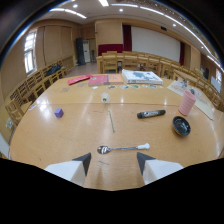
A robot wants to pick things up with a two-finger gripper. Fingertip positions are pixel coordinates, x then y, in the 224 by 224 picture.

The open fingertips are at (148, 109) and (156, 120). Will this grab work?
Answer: Yes

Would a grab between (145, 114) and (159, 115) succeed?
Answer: No

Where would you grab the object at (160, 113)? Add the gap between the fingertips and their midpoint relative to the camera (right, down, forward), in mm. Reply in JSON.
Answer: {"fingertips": [[149, 110], [154, 119]], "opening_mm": 49, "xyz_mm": [161, 9, 326]}

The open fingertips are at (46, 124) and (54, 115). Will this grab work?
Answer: No

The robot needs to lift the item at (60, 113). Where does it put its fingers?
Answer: [[52, 118], [66, 109]]

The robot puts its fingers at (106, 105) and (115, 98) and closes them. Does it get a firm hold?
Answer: No

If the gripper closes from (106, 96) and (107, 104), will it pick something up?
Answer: Yes

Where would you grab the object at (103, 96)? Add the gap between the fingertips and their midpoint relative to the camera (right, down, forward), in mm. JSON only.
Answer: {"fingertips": [[97, 100], [113, 98]], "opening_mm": 78, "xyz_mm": [-30, -63, 403]}

